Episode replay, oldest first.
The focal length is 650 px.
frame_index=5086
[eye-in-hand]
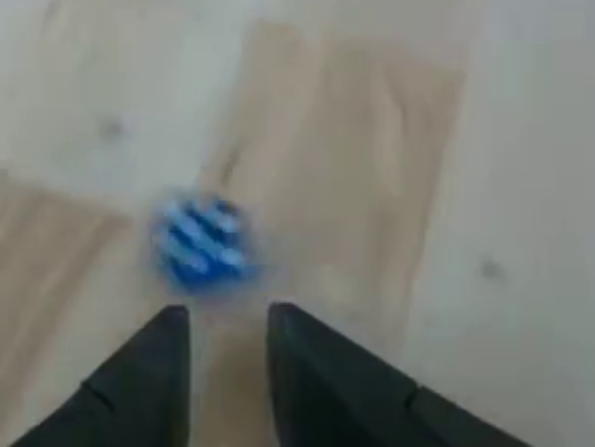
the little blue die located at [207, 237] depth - 111 mm
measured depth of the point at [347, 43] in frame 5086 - 130 mm
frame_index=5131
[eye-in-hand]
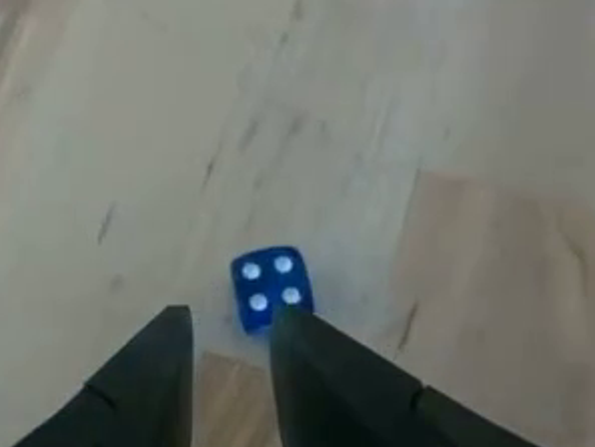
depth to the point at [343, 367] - 84 mm
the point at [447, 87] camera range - 150 mm
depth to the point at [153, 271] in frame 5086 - 111 mm
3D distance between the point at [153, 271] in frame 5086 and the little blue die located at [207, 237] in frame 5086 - 11 mm
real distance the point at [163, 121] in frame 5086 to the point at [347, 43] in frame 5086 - 39 mm
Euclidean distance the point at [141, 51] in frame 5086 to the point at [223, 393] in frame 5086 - 66 mm
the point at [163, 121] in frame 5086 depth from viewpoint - 120 mm
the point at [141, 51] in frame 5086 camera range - 123 mm
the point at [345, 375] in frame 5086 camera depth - 81 mm
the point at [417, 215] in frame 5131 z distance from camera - 140 mm
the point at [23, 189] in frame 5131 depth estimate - 138 mm
